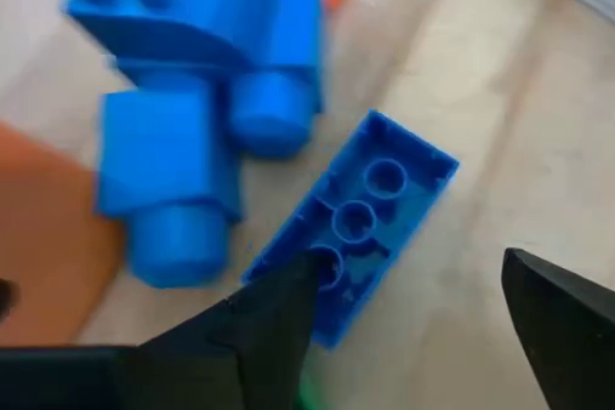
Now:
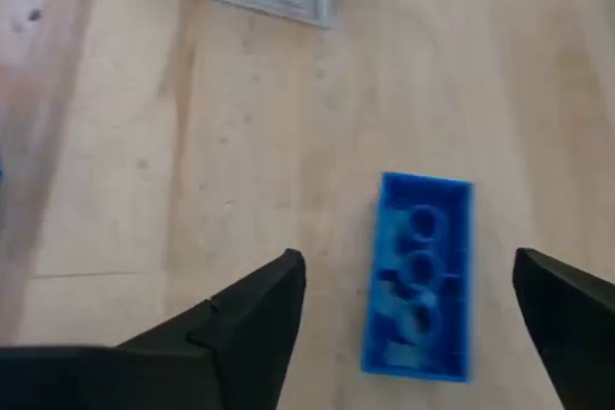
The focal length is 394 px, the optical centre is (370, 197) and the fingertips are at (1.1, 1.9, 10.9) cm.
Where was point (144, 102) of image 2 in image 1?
[473, 91]
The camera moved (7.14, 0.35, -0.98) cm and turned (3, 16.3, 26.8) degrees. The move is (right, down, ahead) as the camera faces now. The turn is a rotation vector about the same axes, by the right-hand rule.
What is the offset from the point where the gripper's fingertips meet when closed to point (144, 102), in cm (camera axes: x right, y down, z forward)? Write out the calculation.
Match in image 1: (473, 91)
Lens distortion: small
Without the rotation = (473, 91) rotated by (-3, -16.3, -26.8) degrees = (310, 105)
Parallax in x = 310 - 144 = 166 px
Pixels from centre = 310 - 370 = -60 px
Depth = (focal length * move right - pixels from centre * move ahead) / parallax = (394 * 7.14 - (-60) * (-0.98)) / 166 = (2813.16 - 58.8) / 166 = 2754.36 / 166 = 16.6 cm
Right of the camera = (x - centre x) * depth / focal length = (144 - 370) * 16.6 / 394 = -9.5 cm
Down from the camera = (y - centre y) * depth / focal length = (102 - 197) * 16.6 / 394 = -4.0 cm
Offset = (right, down, depth) - fingertips = (-9.5, -4.0, 16.6) - (1.1, 1.9, 10.9) = (-10.6, -5.9, 5.7) cm
Is that point where the fingertips would close? no
